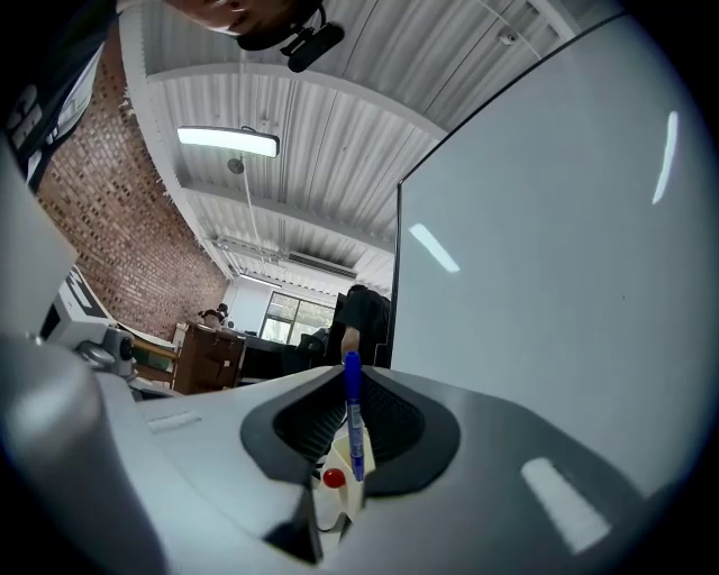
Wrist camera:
- true distance the spot at pixel (225, 263) to the blue marker at (353, 425): 16.1 feet.
- line length the spot at pixel (356, 224) to the spot at pixel (373, 235): 1.1 feet.
- the spot at pixel (401, 203) vs the spot at pixel (356, 224) farther: The spot at pixel (356, 224).
- the blue marker at (353, 425) z-depth: 0.3 feet.
